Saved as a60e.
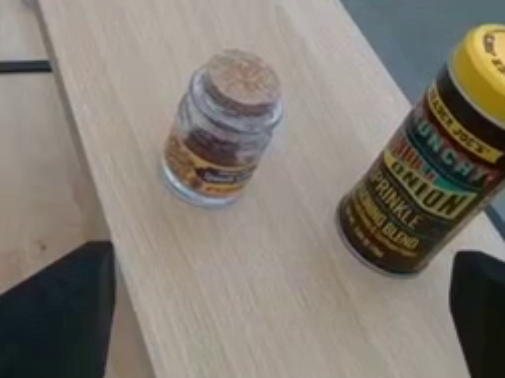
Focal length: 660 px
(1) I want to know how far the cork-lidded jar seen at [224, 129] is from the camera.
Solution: Maybe 25.4cm.
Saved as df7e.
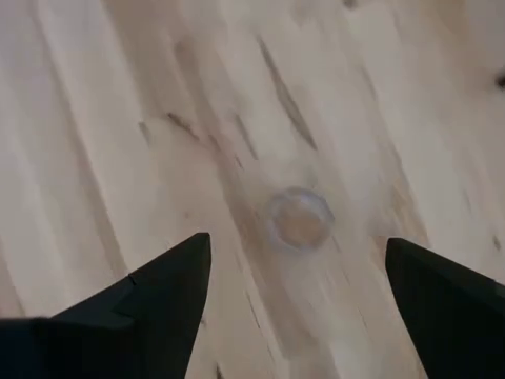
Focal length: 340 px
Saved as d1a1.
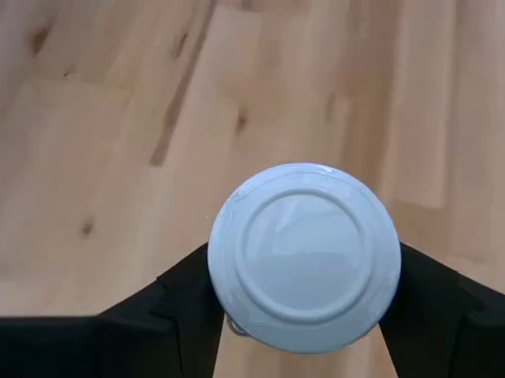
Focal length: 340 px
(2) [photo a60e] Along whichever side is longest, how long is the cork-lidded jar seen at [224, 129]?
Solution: close to 6.8cm
